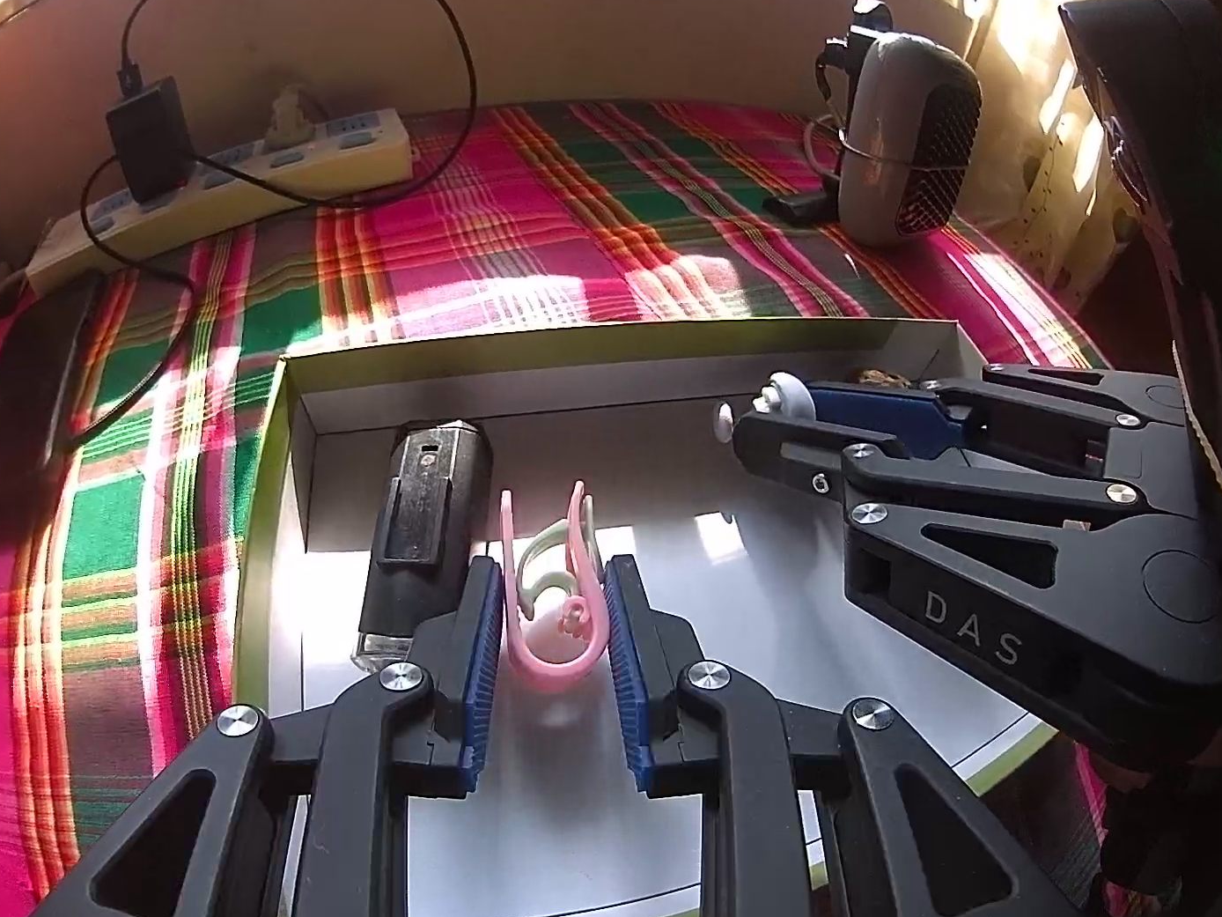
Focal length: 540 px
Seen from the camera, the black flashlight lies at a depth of 5 in.
